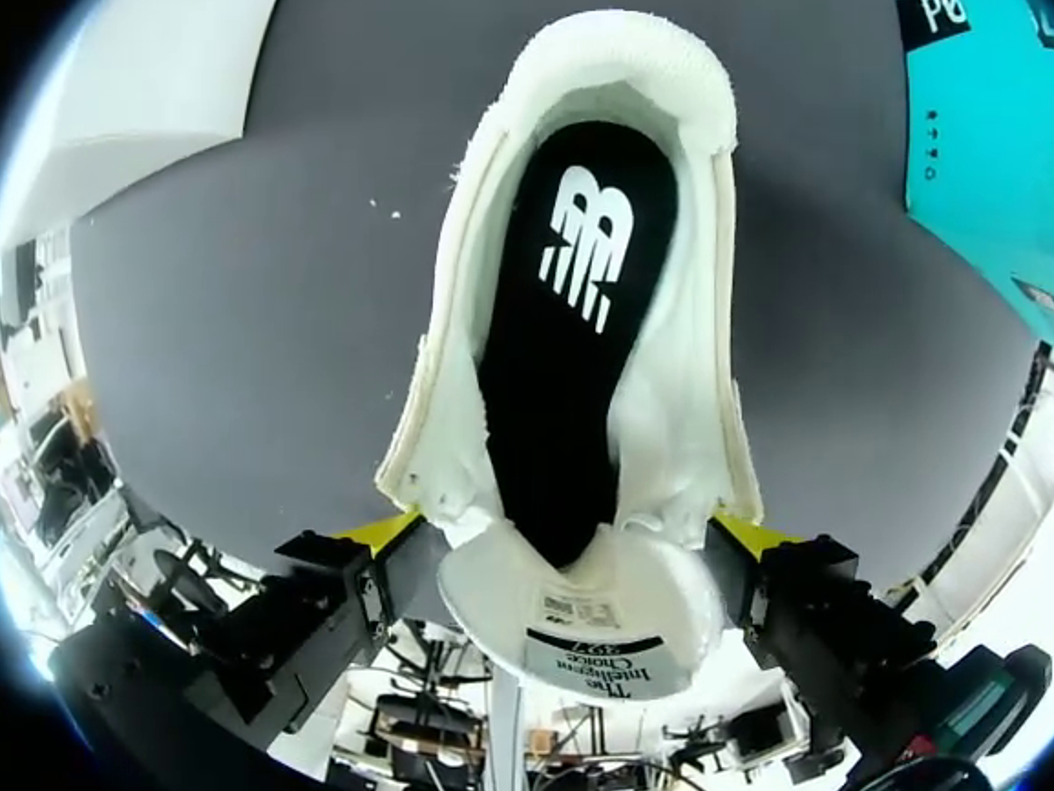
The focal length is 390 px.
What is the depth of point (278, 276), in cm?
16.8
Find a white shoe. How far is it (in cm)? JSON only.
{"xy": [585, 291], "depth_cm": 14.2}
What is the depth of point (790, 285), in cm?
17.9
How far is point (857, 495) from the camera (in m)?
0.250
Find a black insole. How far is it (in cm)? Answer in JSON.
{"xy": [596, 190], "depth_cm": 12.4}
